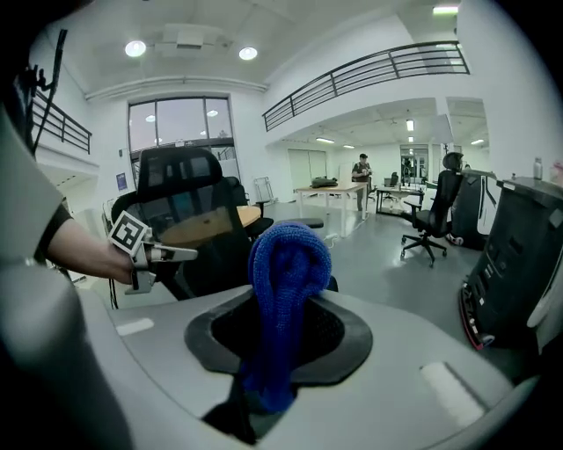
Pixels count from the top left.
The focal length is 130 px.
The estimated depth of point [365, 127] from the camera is 11 feet.
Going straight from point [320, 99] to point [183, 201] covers 14 feet.
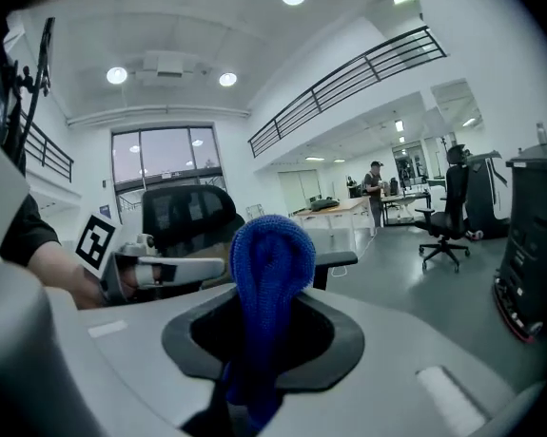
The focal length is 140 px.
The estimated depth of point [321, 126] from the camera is 10 feet.
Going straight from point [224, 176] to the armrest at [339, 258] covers 17 feet.
